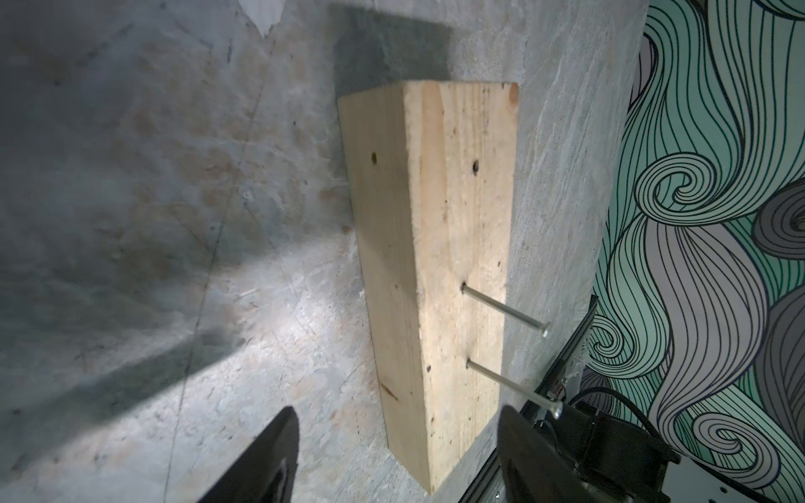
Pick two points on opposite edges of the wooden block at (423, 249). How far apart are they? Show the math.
True span: about 19.8 cm
Edges: (418, 481), (428, 81)
Span in the image = sqrt((428 - 418)^2 + (481 - 81)^2) = 400 px
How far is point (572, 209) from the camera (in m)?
0.359
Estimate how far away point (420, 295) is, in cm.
11.8
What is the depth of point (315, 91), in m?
0.109
